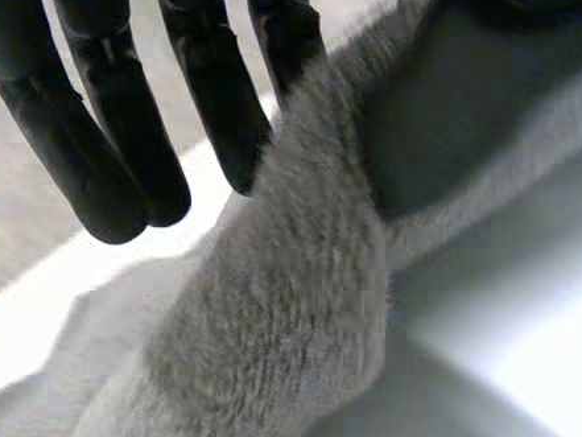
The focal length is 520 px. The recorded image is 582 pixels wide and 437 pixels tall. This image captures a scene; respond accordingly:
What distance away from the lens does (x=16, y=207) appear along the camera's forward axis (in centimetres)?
62.7

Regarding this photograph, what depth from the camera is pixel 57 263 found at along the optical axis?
600mm

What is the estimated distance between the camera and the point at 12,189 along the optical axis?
62.1 cm

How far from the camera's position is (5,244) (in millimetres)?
630

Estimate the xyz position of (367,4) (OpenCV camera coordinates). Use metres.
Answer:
(0.112, -0.315, 0.777)

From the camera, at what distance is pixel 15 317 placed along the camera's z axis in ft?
1.66

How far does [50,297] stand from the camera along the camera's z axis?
1.613 feet

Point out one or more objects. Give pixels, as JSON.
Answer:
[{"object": "towel", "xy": [272, 346]}]

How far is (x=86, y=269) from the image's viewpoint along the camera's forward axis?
50.0 cm

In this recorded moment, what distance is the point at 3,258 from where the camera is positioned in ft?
2.07
